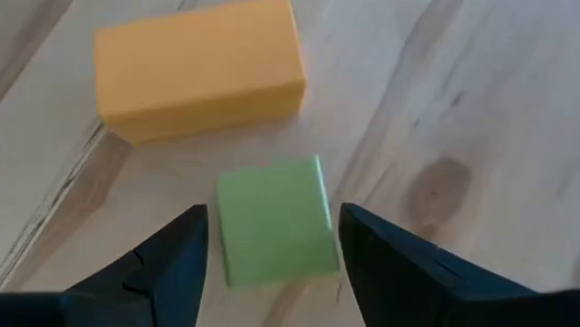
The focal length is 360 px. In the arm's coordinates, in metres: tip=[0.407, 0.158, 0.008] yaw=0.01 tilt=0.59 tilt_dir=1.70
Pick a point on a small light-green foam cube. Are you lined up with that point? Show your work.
Small light-green foam cube: pixel (277, 221)
Going straight down, the gripper lands at: (278, 219)
Error right in the picture ~ 0.000 m
Error up in the picture ~ -0.002 m
Picture right, in the arm's axes = (cos(yaw), sin(yaw)) = (cos(0.01), sin(0.01)) = (1.000, 0.010)
Picture up, in the arm's axes = (-sin(yaw), cos(yaw)) = (-0.010, 1.000)
Move = error right * picture right + error up * picture up = 0.000 * (1.000, 0.010) + (-0.002) * (-0.010, 1.000) = (0.000, -0.002) m
Target = tip + move = (0.407, 0.158) + (0.000, -0.002) = (0.407, 0.156) m
Length of the move = sqrt(0.000**2 + (-0.002)**2) = 0.002 m
Lined up (within 0.02 m)? 0.002 < 0.02, so yes
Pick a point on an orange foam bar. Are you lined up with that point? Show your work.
Orange foam bar: pixel (201, 65)
Going straight down, the gripper lands at: (278, 219)
Error right in the picture ~ -0.022 m
Error up in the picture ~ 0.042 m
Picture right, in the arm's axes = (cos(yaw), sin(yaw)) = (cos(0.01), sin(0.01)) = (1.000, 0.010)
Picture up, in the arm's axes = (-sin(yaw), cos(yaw)) = (-0.010, 1.000)
Move = error right * picture right + error up * picture up = -0.022 * (1.000, 0.010) + 0.042 * (-0.010, 1.000) = (-0.022, 0.042) m
Target = tip + move = (0.407, 0.158) + (-0.022, 0.042) = (0.385, 0.200) m
Length of the move = sqrt((-0.022)**2 + 0.042**2) = 0.047 m
Lined up (within 0.02 m)? 0.047 >= 0.02, so no
